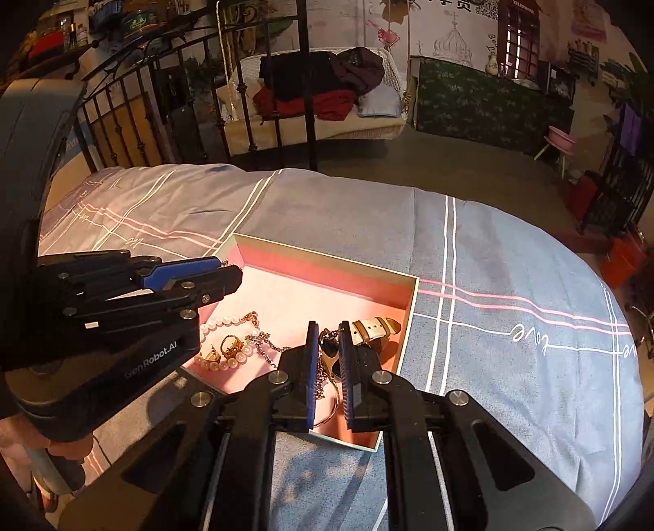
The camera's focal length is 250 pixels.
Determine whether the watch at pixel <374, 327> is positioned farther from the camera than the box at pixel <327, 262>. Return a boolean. False
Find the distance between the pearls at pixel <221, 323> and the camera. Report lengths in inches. 9.4 in.
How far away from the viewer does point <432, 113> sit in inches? 71.0 in.
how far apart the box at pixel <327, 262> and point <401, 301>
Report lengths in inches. 3.2 in.
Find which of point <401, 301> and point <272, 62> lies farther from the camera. Point <272, 62>.
